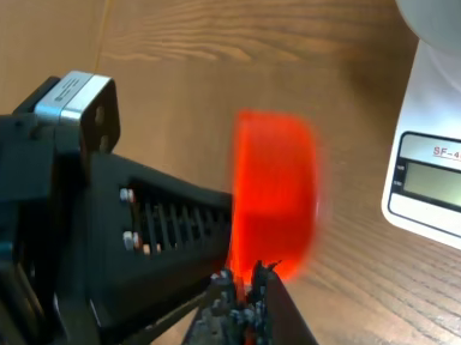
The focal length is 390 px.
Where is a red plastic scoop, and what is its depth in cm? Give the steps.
Location: (275, 151)
Edge pixels: (234, 195), (317, 199)
Span in pixels = sqrt((317 - 234)**2 + (199 - 195)**2) = 83 px
Real span ~ 2.4 cm
Depth = focal length * real span / span in pixels = 390 * 2.4 / 83 = 11.3 cm
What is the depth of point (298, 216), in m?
0.11
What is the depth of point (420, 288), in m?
0.25
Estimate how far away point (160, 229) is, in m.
0.15
